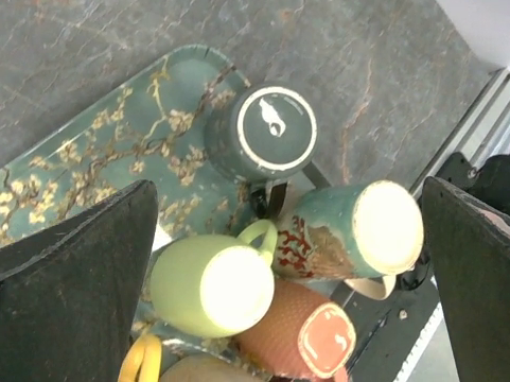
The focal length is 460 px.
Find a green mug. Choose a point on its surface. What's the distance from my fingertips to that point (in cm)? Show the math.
Where the fingertips would meet: pixel (287, 188), depth ≈ 14.9 cm
Green mug: pixel (212, 275), depth ≈ 32.0 cm
Forward = object depth − fingertip depth = 32.0 − 14.9 = 17.1 cm
Right of the fingertips ≈ -5.5 cm
Down from the fingertips ≈ 8.2 cm
Straight-line distance = √(forward² + right² + down²) = √(17.1² + (-5.5)² + 8.2²) = 19.7 cm
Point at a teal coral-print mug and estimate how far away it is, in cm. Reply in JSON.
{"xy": [350, 229], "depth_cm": 34.9}
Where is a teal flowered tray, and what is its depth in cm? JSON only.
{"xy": [132, 139], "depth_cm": 41.8}
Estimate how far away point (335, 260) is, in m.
0.372
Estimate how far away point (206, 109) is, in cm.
46.1
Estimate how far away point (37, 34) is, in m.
0.404
